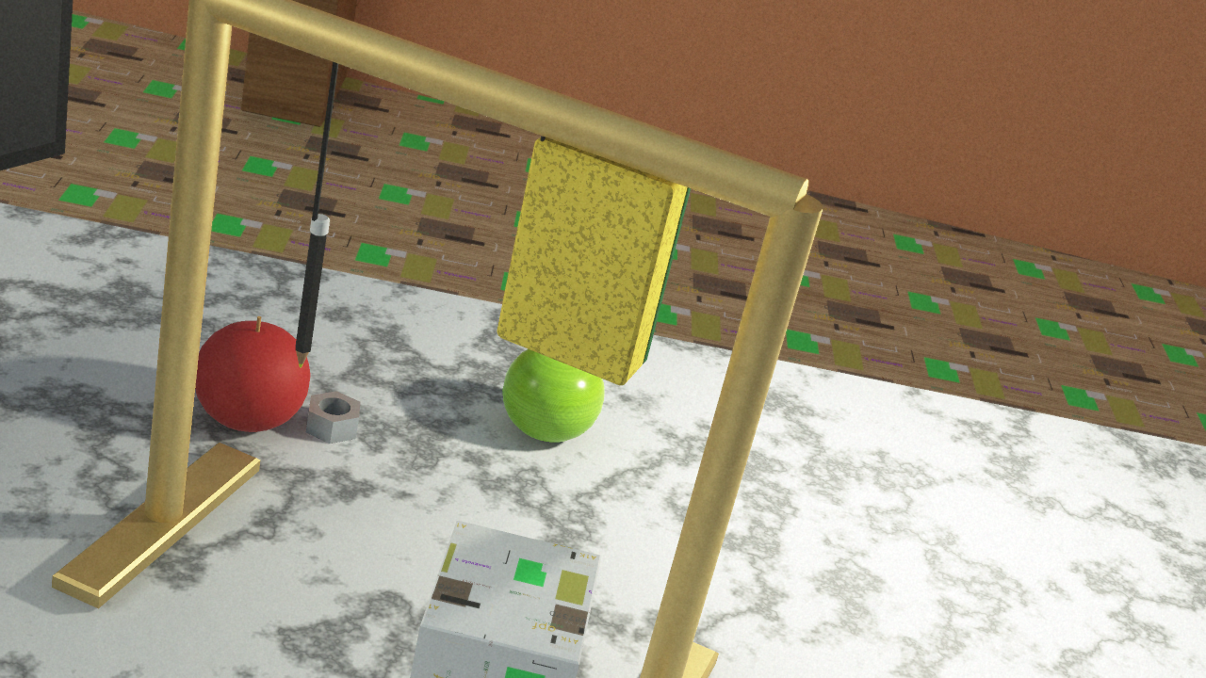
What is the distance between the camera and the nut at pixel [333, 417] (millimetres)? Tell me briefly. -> The nut at pixel [333, 417] sits 1073 mm from the camera.
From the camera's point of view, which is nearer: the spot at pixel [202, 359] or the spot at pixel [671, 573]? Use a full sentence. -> Between the spot at pixel [671, 573] and the spot at pixel [202, 359], the nearer to the camera turns out to be the spot at pixel [671, 573].
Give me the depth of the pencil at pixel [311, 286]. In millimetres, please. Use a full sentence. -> The distance from the camera to the pencil at pixel [311, 286] is 860 mm.
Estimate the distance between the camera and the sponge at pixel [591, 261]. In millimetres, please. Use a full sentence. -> From the lens, the sponge at pixel [591, 261] is about 792 mm away.
